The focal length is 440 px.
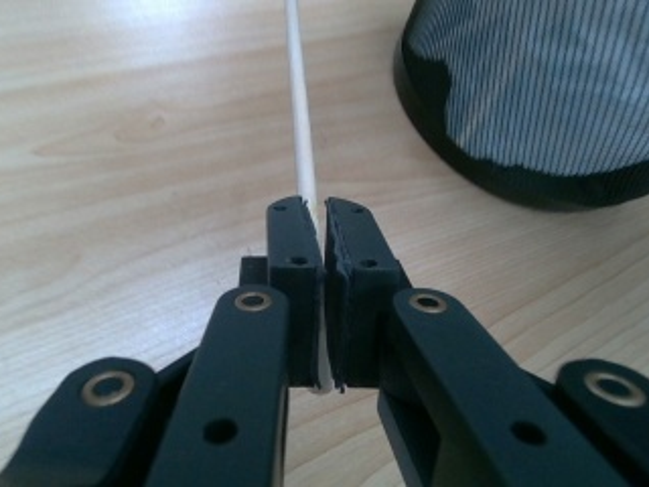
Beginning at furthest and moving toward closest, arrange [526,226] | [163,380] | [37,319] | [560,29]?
[526,226]
[560,29]
[37,319]
[163,380]

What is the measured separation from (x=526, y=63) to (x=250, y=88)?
145 mm

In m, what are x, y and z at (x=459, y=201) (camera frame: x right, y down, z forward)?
(0.078, -0.024, 0.266)

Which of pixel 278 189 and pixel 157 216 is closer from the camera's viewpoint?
pixel 157 216

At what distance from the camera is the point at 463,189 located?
10.65 inches

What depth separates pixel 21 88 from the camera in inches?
8.43

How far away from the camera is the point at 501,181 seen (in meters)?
0.265

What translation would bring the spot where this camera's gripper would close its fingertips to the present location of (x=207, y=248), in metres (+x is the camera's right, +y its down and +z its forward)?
(-0.051, 0.007, 0.100)

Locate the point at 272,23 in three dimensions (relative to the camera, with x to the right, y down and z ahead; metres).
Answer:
(-0.034, -0.145, 0.286)

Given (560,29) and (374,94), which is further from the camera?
(374,94)

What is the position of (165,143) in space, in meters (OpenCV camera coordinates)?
(-0.084, -0.053, 0.225)

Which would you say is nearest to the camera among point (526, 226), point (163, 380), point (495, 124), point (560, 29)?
point (163, 380)

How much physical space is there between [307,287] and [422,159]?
0.206 meters

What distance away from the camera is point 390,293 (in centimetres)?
8.4

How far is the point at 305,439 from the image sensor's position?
185 millimetres

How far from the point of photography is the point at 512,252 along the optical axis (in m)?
0.260

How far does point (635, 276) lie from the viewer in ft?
0.914

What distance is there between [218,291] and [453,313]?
14.5 cm

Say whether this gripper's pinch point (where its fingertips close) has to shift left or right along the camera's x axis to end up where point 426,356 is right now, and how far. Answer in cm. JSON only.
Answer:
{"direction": "right", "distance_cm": 1.9}

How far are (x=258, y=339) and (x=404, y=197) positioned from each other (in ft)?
0.658

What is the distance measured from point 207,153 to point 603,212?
0.249m

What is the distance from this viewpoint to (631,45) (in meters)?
0.191

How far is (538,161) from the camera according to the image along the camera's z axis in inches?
9.84

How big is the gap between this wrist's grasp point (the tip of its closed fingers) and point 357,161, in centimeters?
15.7

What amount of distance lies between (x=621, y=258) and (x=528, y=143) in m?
0.103

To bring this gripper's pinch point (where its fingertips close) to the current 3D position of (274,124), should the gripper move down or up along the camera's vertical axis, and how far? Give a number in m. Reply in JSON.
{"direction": "up", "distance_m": 0.063}

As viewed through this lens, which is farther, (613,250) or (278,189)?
(613,250)
